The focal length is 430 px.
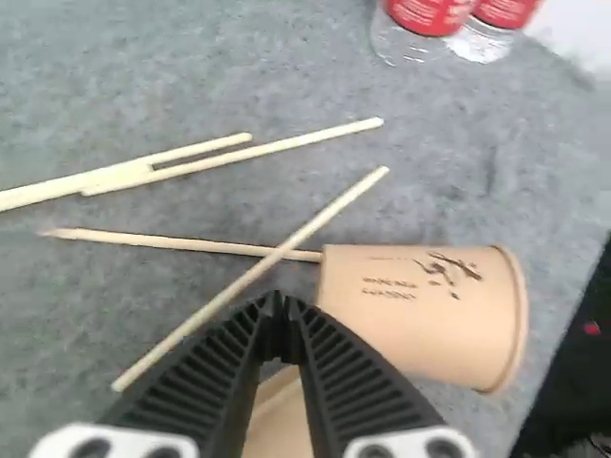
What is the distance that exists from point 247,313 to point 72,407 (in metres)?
0.137

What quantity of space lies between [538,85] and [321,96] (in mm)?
184

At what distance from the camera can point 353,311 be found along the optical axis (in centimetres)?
18.4

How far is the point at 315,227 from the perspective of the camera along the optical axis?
10.14 inches

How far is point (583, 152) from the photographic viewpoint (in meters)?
0.327

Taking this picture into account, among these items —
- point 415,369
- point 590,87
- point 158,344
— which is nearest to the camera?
point 415,369

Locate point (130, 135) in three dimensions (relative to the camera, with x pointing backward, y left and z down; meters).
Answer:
(-0.269, 0.115, -0.058)

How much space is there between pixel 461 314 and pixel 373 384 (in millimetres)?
103

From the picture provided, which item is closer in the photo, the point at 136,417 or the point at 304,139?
the point at 136,417

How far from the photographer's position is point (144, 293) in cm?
23.0

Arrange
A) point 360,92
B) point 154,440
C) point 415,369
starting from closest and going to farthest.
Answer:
point 154,440, point 415,369, point 360,92

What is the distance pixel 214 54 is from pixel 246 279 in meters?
0.173

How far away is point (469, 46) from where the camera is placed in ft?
1.132

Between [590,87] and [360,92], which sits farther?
[590,87]

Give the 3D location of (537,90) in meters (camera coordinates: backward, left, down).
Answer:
(-0.349, -0.179, -0.112)

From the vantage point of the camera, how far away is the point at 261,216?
260 mm

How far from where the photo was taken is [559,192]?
307 millimetres

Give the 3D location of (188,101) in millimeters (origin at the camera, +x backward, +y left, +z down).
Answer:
(-288, 85, -85)

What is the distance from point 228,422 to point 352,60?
0.300 metres

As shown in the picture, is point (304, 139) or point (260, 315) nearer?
point (260, 315)

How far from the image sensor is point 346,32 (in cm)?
34.3

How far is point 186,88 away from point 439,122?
0.181 meters

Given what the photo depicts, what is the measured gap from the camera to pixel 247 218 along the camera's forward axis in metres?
0.258
